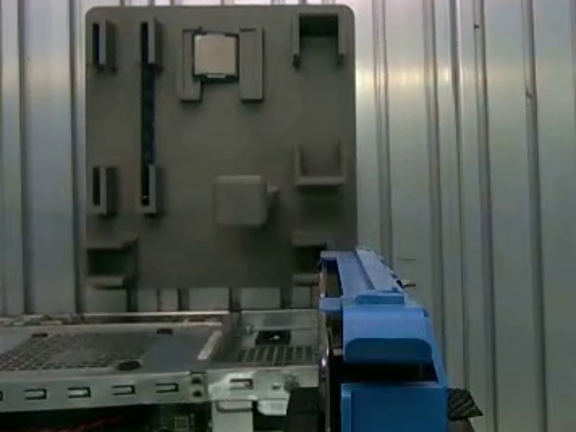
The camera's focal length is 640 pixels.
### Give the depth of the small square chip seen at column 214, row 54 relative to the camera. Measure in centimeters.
Estimated at 48.6cm.

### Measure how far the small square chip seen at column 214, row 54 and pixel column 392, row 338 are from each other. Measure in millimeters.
About 394mm, straight-line.

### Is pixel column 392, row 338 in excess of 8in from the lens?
No.

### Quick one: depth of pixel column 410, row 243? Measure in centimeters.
Close to 50.3cm.

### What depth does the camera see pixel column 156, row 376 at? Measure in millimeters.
It's about 338mm away.

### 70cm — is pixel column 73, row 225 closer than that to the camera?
Yes.

